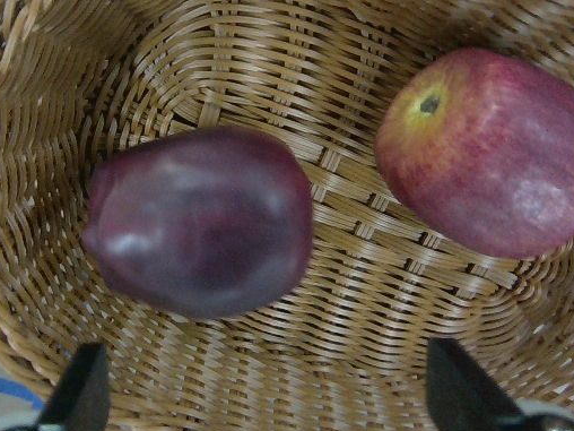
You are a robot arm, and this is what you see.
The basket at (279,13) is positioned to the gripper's right.
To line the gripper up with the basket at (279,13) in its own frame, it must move 115 mm up.
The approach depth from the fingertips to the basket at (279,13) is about 83 mm.
